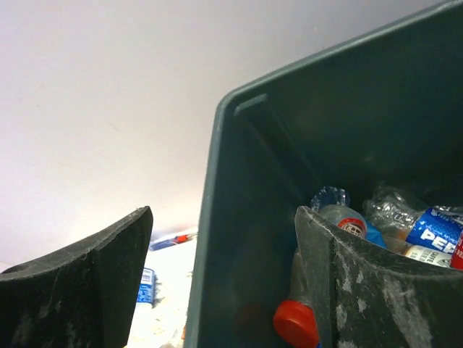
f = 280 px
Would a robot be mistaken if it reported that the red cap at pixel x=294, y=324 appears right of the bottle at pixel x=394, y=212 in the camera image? yes
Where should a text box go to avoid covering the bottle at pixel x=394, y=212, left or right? left
